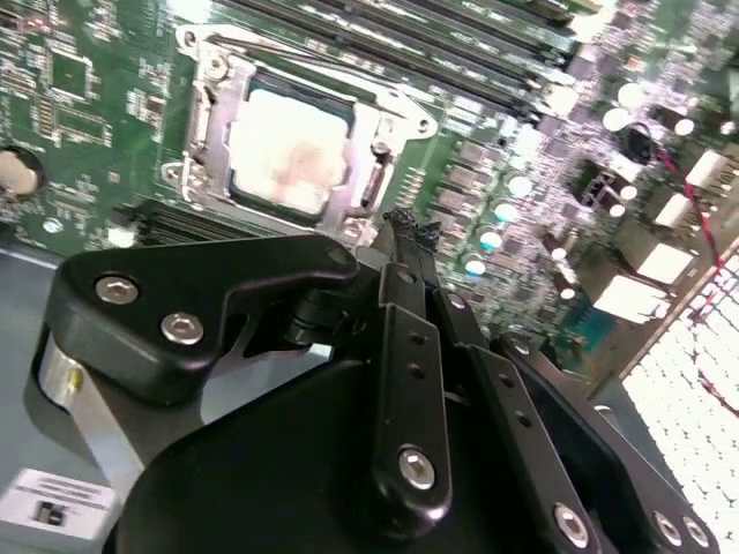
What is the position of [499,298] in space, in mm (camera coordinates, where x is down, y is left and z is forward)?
(11, -63, 221)

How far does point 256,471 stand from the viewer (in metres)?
0.06

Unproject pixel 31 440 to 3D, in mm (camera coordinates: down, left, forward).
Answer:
(56, 113, 152)

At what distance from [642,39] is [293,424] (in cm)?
17.8

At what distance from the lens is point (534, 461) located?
73 millimetres

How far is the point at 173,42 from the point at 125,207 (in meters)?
0.07

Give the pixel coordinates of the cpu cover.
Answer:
(312, 73)

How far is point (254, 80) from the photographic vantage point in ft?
0.56

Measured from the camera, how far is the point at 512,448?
2.92 inches

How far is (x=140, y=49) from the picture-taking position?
0.569 feet

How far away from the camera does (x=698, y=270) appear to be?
6.79 inches

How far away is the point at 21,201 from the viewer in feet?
0.68

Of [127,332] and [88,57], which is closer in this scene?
[127,332]

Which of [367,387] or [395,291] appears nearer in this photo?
[367,387]

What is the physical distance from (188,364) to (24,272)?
7.75 inches

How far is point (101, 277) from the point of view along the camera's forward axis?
0.07 metres

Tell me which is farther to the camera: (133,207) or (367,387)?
(133,207)

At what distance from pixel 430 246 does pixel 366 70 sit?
0.07m
